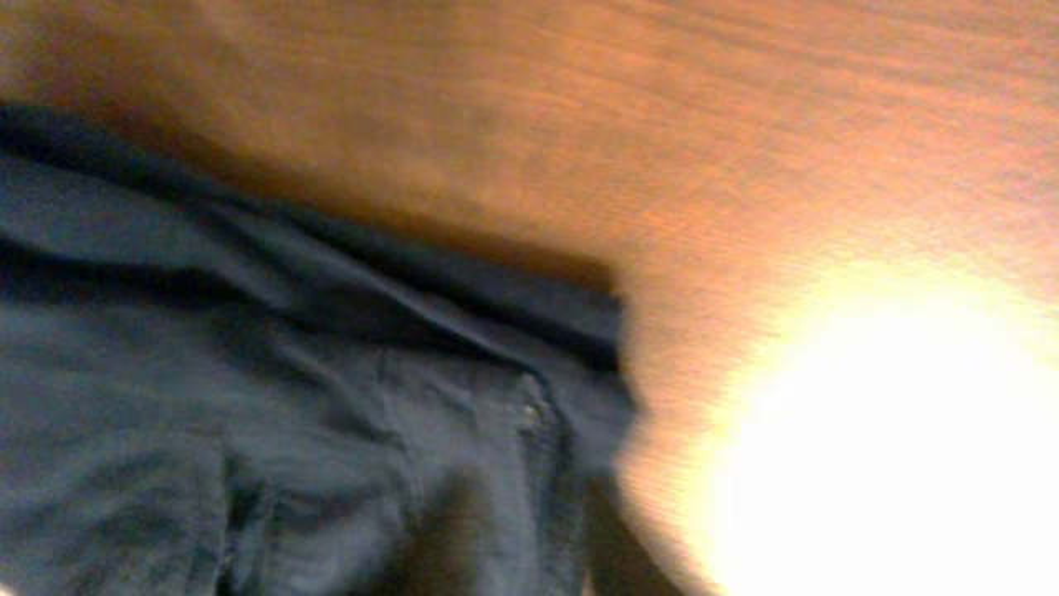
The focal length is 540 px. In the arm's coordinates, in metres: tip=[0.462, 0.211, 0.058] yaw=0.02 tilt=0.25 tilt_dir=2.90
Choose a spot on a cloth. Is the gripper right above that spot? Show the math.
Cloth: at (318, 404)
Where the gripper would land: (576, 347)
Gap right in the image ≈ -0.081 m
Gap up in the image ≈ -0.026 m
Image right, in the arm's axes = (cos(yaw), sin(yaw)) = (cos(0.02), sin(0.02)) = (1.000, 0.020)
Image up, in the arm's axes = (-sin(yaw), cos(yaw)) = (-0.020, 1.000)
Move = gap right × image right + gap up × image up = -0.081 × (1.000, 0.020) + (-0.026) × (-0.020, 1.000) = (-0.080, -0.028) m
Target = tip + move = (0.462, 0.211) + (-0.080, -0.028) = (0.382, 0.183) m
Distance to move = √((-0.080)² + (-0.028)²) = 0.085 m
Lined up (within 0.02 m)? 0.085 ≥ 0.02, so no
